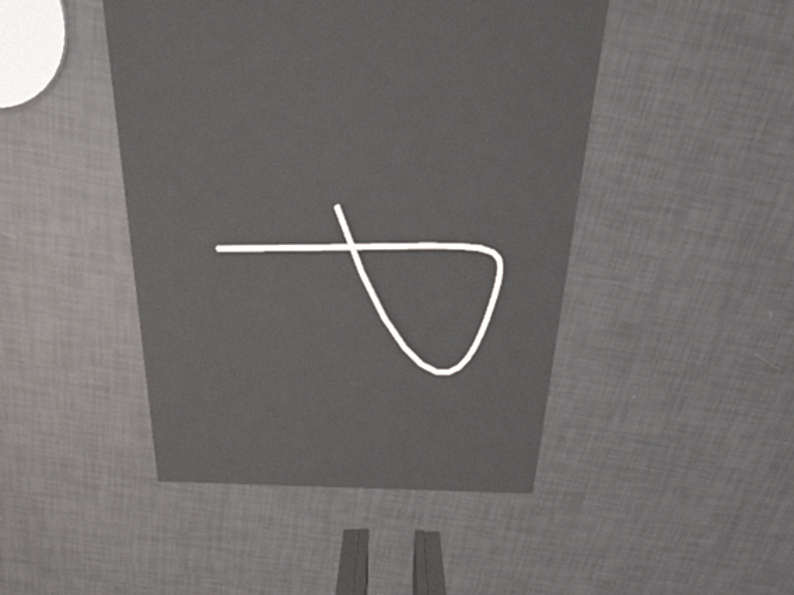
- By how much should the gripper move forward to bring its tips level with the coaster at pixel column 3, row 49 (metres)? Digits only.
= 0.276
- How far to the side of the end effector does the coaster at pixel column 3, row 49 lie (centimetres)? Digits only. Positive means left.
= 23.1
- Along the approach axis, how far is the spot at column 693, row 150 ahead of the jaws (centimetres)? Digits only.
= 28.7
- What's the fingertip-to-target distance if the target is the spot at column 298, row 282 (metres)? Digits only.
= 0.291
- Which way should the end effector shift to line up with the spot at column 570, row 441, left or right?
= right
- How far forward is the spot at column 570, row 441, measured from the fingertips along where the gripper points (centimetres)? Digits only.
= 28.7
